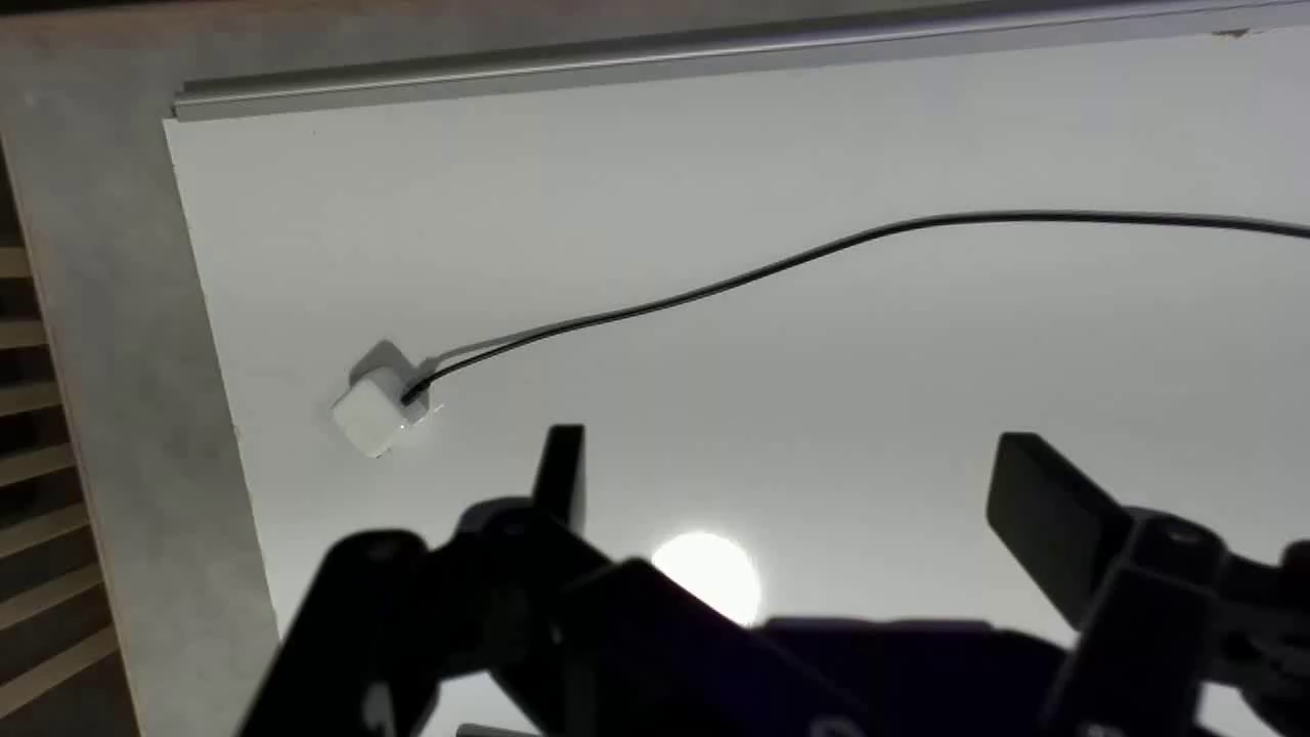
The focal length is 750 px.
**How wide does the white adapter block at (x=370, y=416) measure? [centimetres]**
It measures about 5.0 centimetres.

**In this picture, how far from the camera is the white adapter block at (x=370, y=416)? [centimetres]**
The depth is 48.3 centimetres.

